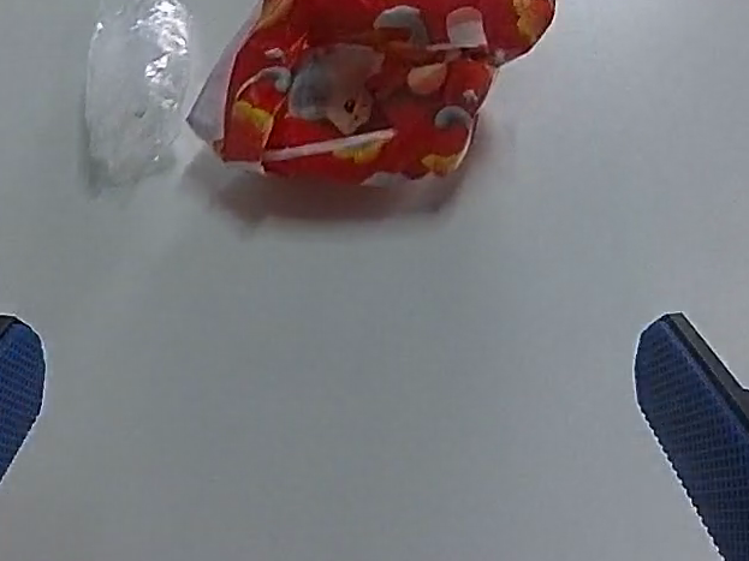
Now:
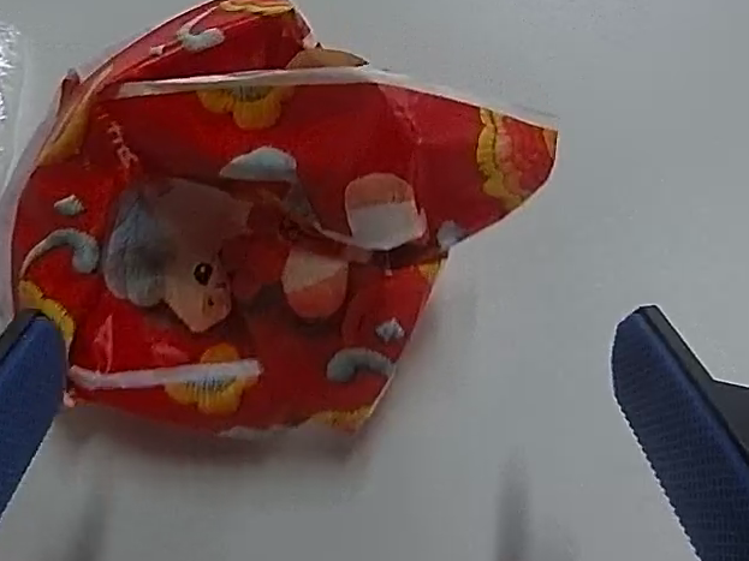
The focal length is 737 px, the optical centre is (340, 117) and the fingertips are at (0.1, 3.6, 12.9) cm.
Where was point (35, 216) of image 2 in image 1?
[250, 61]
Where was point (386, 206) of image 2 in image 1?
[468, 22]
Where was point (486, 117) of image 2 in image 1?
out of view
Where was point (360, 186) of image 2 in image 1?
[454, 14]
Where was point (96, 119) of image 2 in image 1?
[298, 1]
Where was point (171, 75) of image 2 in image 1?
out of view
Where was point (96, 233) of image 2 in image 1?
[291, 69]
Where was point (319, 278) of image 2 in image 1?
[430, 72]
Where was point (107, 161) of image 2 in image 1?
[300, 29]
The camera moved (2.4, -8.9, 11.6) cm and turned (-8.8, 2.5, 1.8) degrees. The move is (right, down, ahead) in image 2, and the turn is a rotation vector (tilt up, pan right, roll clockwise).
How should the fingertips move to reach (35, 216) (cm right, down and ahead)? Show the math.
Same point in image 1: (250, 61)
Lens distortion: large, but it has little effect on this depth
Corrected for the turn = (250, 61) rotated by (8.8, -2.5, -1.8) degrees = (211, -52)
Parallax in y = -52 - 216 = -268 px
Pixels from centre = -52 - 117 = -169 px
Depth = (focal length * move down - pixels from centre * move ahead) / parallax = (737 * (-8.9) - (-169) * 11.6) / (-268) = (-6559.3 - (-1960.4)) / (-268) = -4598.9 / (-268) = 17.2 cm
Right of the camera ≈ -7.6 cm
Down from the camera ≈ 2.5 cm
From the fingertips = (right, down, depth) - fingertips = (-7.6, 2.5, 17.2) - (0.1, 3.6, 12.9) = (-7.7, -1.1, 4.3) cm
Between the fingers? no
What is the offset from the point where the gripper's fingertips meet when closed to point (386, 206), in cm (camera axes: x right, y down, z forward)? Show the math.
Same point in image 1: (468, 22)
Lens distortion: small
Corrected for the turn = (468, 22) rotated by (8.8, -2.5, -1.8) degrees = (434, -99)
Parallax in y = -99 - 206 = -305 px
Pixels from centre = -99 - 117 = -216 px
Depth = (focal length * move down - pixels from centre * move ahead) / parallax = (737 * (-8.9) - (-216) * 11.6) / (-305) = (-6559.3 - (-2505.6)) / (-305) = -4053.7 / (-305) = 13.3 cm
Right of the camera = (x - centre x) * depth / focal length = (386 - 340) * 13.3 / 737 = 0.8 cm
Down from the camera = (y - centre y) * depth / focal length = (206 - 117) * 13.3 / 737 = 1.6 cm
From the fingertips = (right, down, depth) - fingertips = (0.8, 1.6, 13.3) - (0.1, 3.6, 12.9) = (0.7, -2.0, 0.4) cm
Between the fingers? no
